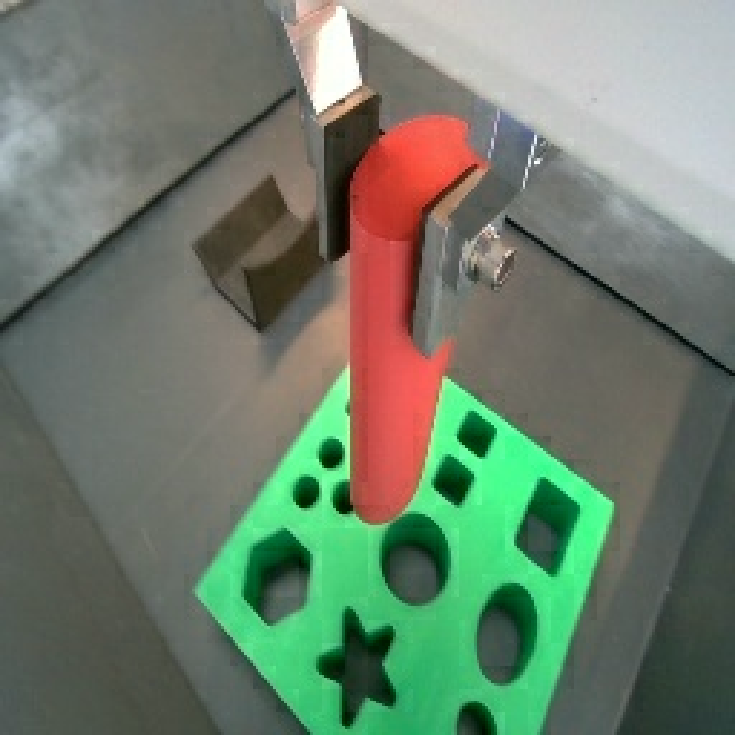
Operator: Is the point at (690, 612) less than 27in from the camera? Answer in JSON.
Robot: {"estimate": true}
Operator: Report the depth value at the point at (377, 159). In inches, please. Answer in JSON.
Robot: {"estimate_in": 5.3}
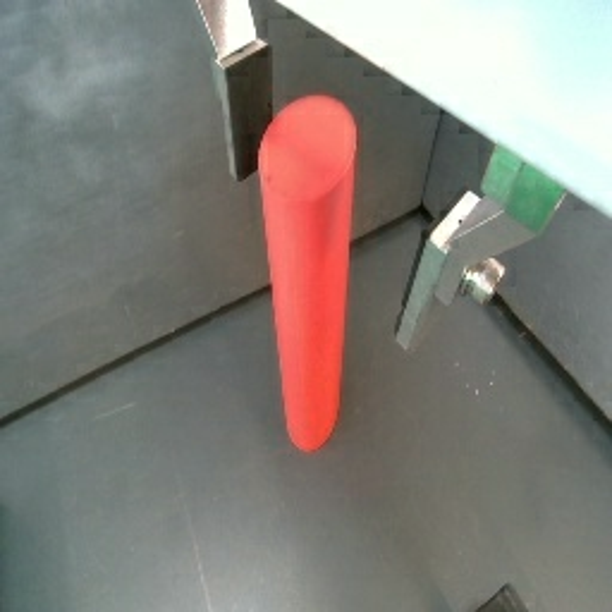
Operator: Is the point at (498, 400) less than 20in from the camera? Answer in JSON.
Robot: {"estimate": true}
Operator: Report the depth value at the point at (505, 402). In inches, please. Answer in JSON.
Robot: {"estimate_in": 9.8}
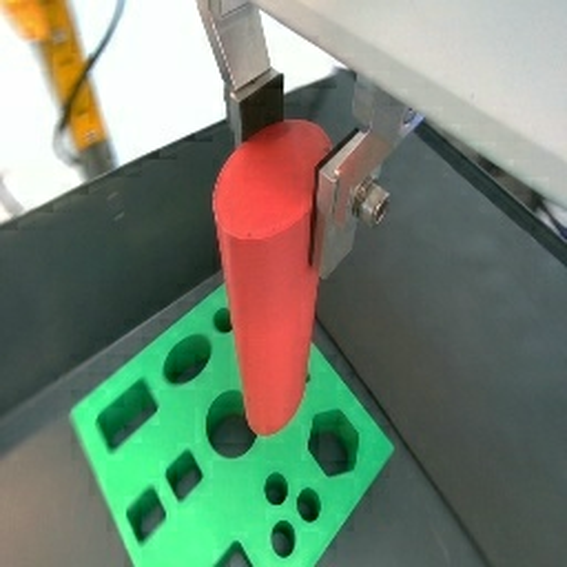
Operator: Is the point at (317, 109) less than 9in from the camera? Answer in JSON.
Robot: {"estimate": false}
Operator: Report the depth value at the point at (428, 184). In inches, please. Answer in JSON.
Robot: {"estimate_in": 15.2}
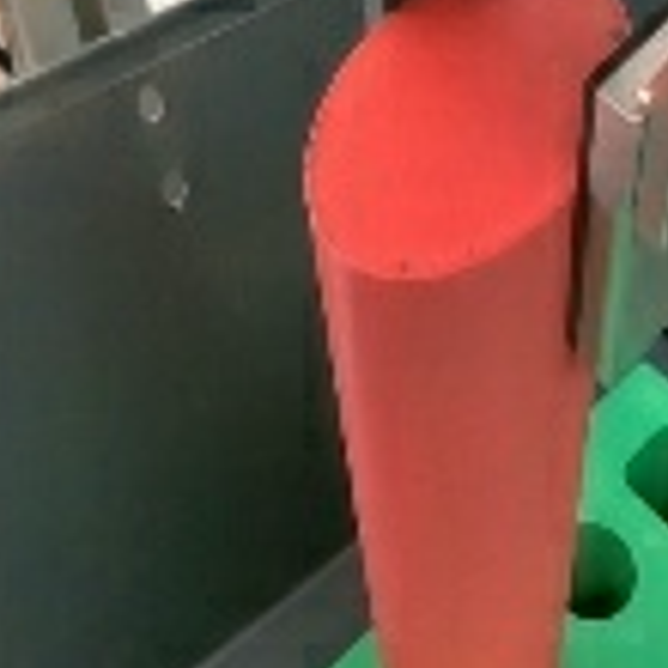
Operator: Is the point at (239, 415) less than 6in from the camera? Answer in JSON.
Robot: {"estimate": false}
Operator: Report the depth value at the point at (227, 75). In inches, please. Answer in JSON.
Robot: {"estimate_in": 11.1}
